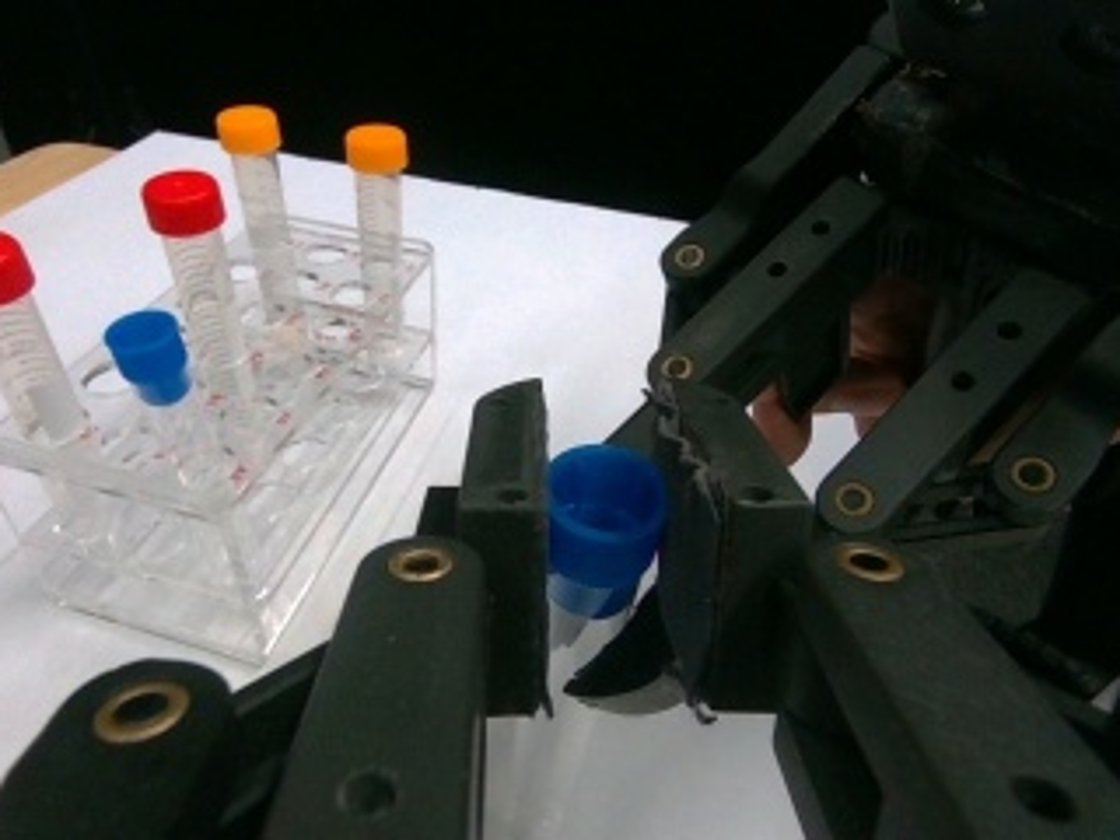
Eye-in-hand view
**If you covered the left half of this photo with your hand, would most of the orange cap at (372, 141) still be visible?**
no

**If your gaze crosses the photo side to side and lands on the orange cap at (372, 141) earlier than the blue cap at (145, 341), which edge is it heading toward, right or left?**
left

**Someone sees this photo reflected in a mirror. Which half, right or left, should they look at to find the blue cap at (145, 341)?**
right

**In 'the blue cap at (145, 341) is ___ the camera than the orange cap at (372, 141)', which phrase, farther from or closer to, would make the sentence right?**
closer to

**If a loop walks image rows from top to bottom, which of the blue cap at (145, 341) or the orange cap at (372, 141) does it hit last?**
the blue cap

